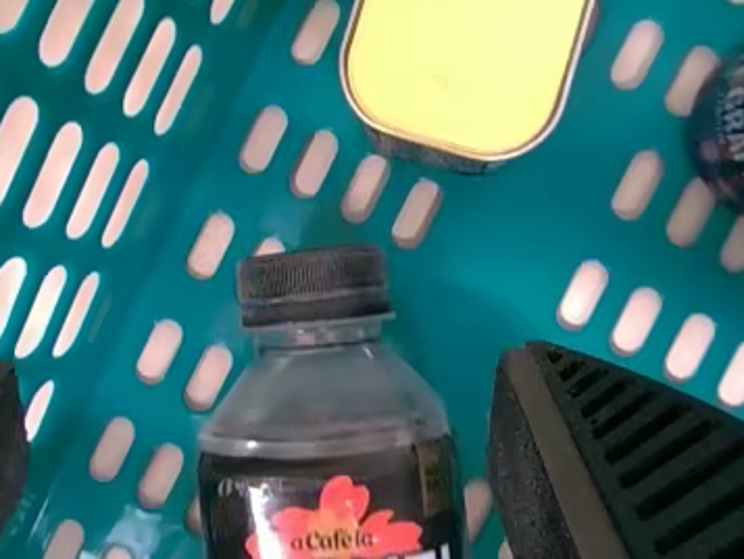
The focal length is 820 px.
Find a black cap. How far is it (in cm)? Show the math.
Pixel: (340, 282)
Opposite edges: (238, 292), (387, 278)
Size in the image = √((387 - 238)² + (292 - 278)²) = 150 px
Physical size ≈ 3.8 cm
Distance = focal length · physical size / size in the image = 820 · 3.8 / 150 = 20.8 cm
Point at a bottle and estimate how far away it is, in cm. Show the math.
Pixel: (330, 495)
Opposite edges: (210, 550), (462, 521)
Size in the image = √((462 - 210)² + (550 - 521)²) = 254 px
Physical size ≈ 6.0 cm
Distance = focal length · physical size / size in the image = 820 · 6.0 / 254 = 19.4 cm
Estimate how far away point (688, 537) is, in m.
0.083
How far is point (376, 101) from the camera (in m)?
0.202
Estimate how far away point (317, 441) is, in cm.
18.6
